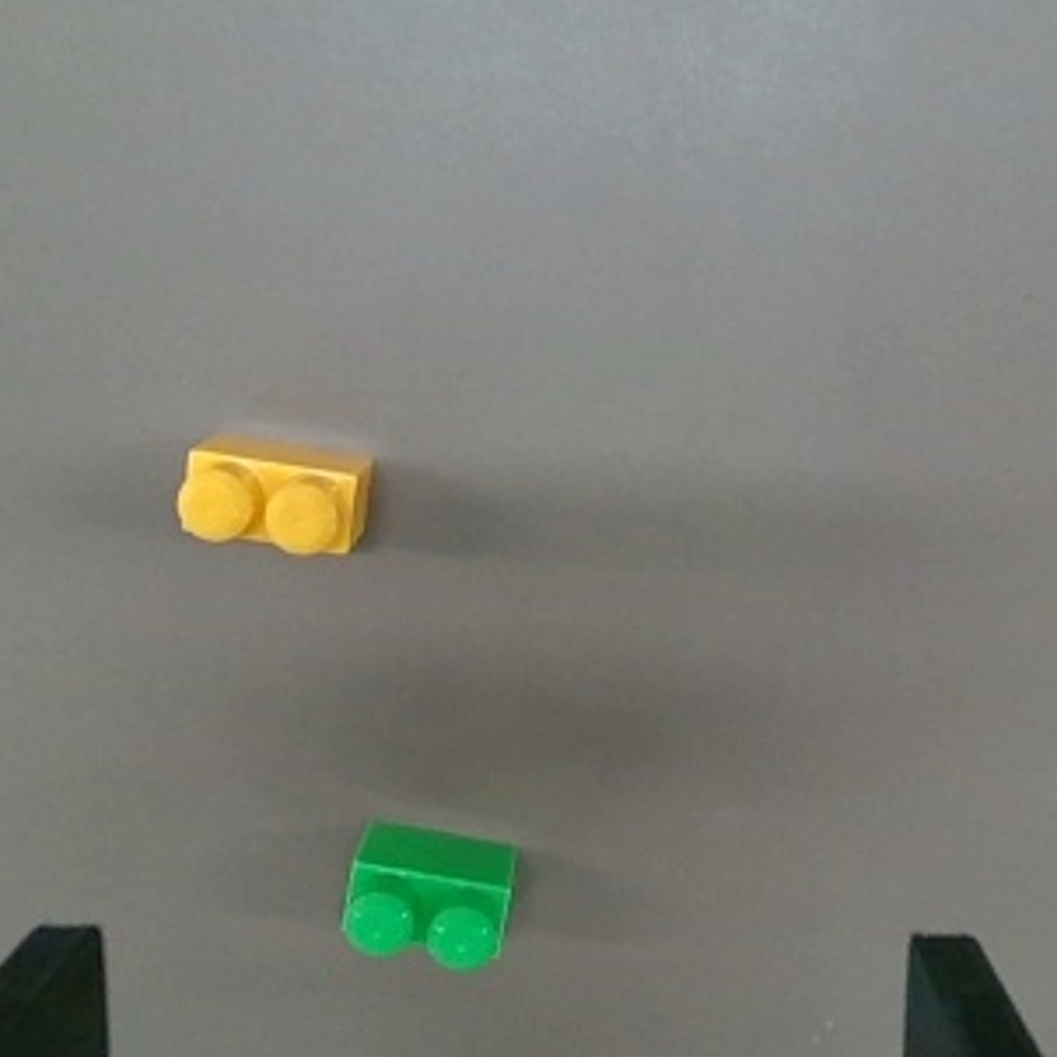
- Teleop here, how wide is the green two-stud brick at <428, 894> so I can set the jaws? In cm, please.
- 6.4 cm
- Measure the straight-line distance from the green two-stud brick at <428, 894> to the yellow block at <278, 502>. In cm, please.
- 16.6 cm
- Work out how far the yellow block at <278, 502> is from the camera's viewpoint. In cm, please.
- 48.6 cm
